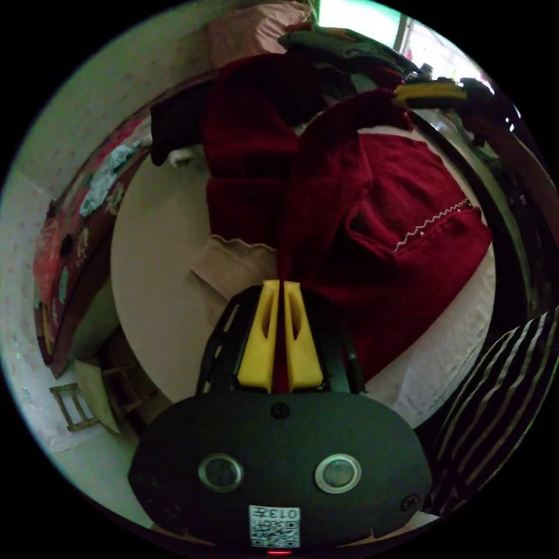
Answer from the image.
Prompt: what is distance of the spot at pixel (x=391, y=215) to the camera
Answer in m.
Response: About 0.210 m from the camera.

Prompt: The spot at pixel (x=410, y=336) is how far from the camera, in m?
Response: The depth is 0.169 m.

Prompt: Checking: how far is the spot at pixel (x=417, y=259) from the spot at pixel (x=145, y=261), in m?
Response: Around 0.423 m.

Prompt: Q: distance between the spot at pixel (x=410, y=336) and the spot at pixel (x=197, y=227), in m?
Response: approx 0.348 m

Prompt: Between the spot at pixel (x=145, y=261) and the spot at pixel (x=417, y=259), which is at greater depth?
Response: That's the spot at pixel (x=145, y=261).

Prompt: Say the depth of the spot at pixel (x=201, y=268). Answer in m.
Response: I'd say 0.203 m.

Prompt: Could you estimate how far the spot at pixel (x=197, y=227) is from the camera, in m?
Response: Its depth is about 0.228 m.

